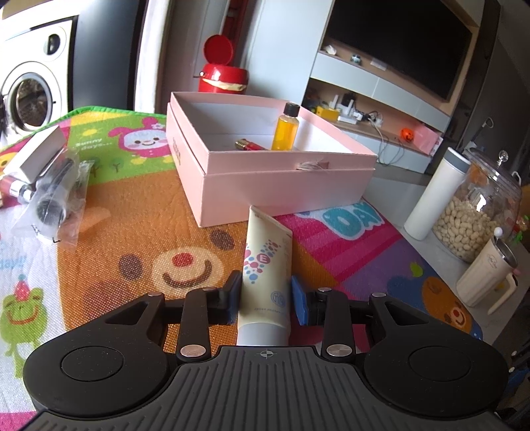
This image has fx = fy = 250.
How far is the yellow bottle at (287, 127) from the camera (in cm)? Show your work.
Physical size ≈ 2.9 cm
Edge pixels: (276, 125), (297, 130)
Size in the image = √((297 - 276)² + (130 - 125)²) = 22 px
Depth = focal length × physical size / size in the image = 250 × 2.9 / 22 = 33.0 cm
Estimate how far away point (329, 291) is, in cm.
10.3
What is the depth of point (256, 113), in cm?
36.8
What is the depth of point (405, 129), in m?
2.270
